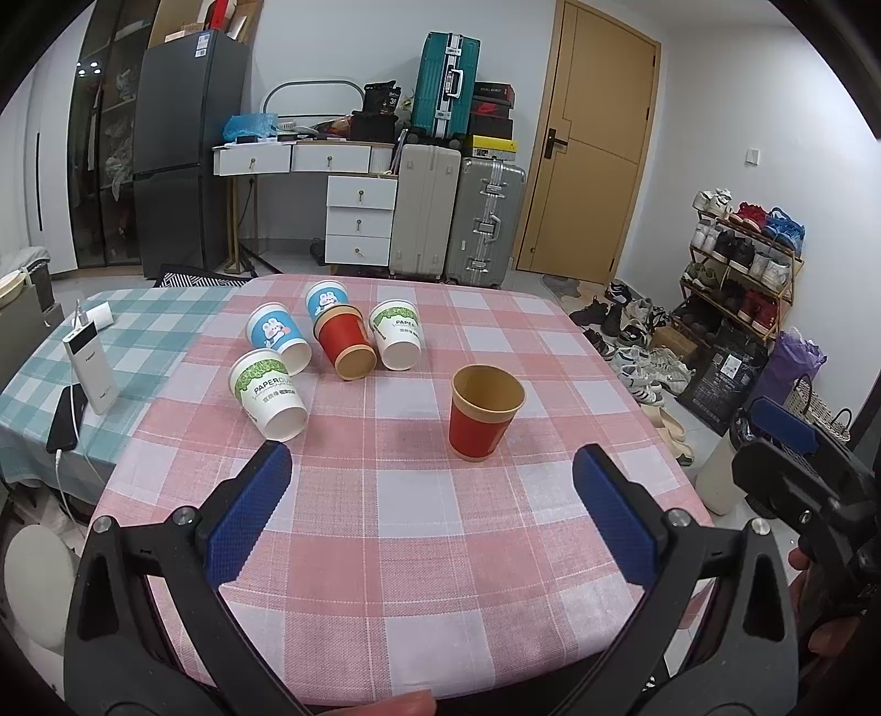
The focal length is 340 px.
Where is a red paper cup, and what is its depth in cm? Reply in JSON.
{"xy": [488, 396], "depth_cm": 36.2}
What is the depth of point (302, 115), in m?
1.59
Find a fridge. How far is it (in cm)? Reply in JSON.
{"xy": [181, 234], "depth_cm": 146.0}
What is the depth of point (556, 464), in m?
0.36
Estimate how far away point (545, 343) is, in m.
0.59
